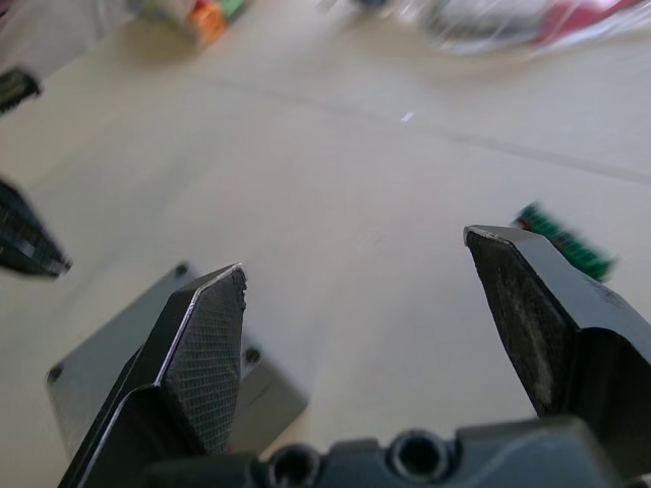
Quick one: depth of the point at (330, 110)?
roughly 32.3 cm
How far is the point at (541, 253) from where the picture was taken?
roughly 7.3 cm
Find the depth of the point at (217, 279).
roughly 9.0 cm
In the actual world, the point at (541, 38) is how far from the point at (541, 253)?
roughly 29.5 cm
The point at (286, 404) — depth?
roughly 17.4 cm
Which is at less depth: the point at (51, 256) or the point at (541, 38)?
the point at (51, 256)
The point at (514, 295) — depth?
roughly 7.6 cm
